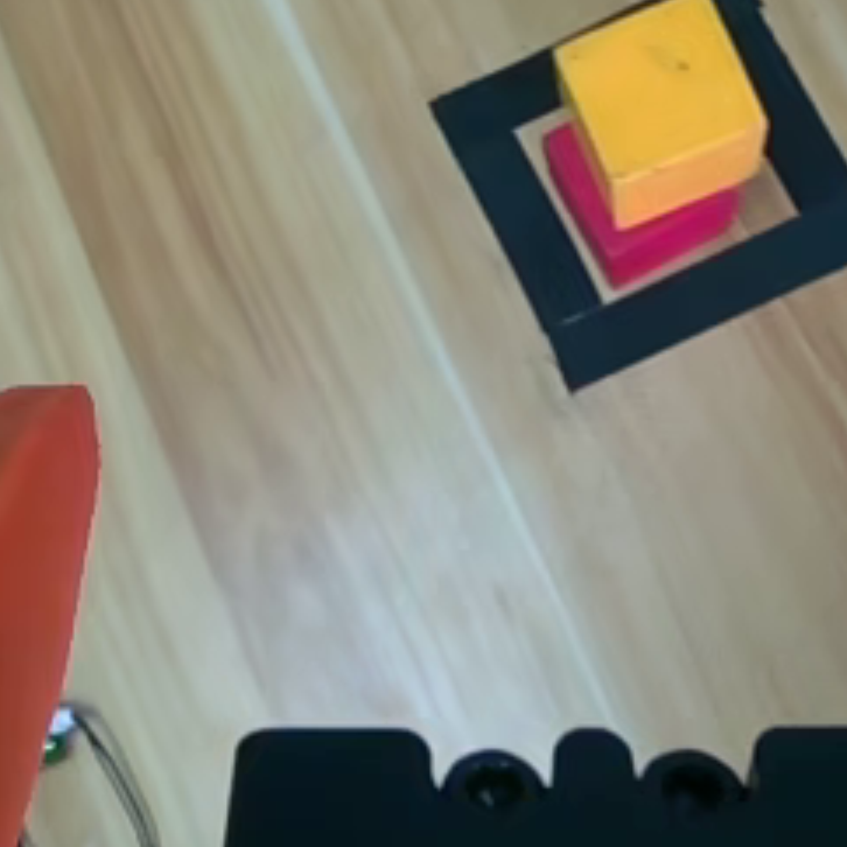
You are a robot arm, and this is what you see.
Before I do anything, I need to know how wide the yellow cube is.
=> 4.1 cm
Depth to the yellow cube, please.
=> Its depth is about 33.2 cm.
